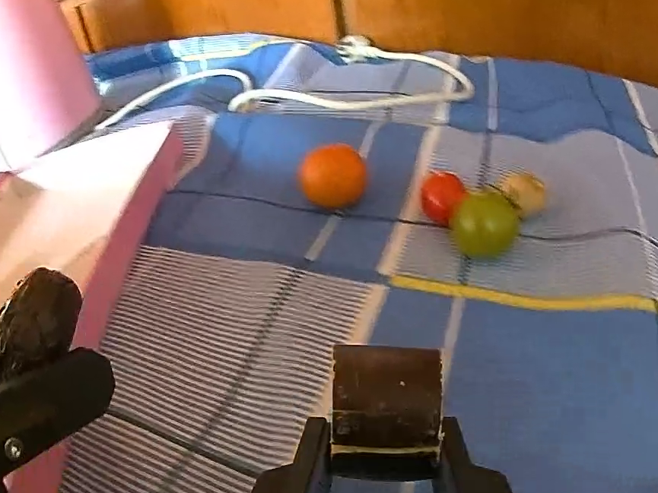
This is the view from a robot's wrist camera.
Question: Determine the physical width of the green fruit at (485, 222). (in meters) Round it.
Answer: roughly 0.03 meters

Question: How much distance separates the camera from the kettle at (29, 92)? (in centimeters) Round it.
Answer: Looks like 32 centimeters.

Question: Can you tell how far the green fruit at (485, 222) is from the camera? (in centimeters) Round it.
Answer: Estimated at 21 centimeters.

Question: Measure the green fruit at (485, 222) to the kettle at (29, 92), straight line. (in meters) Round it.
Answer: I'd say 0.44 meters.

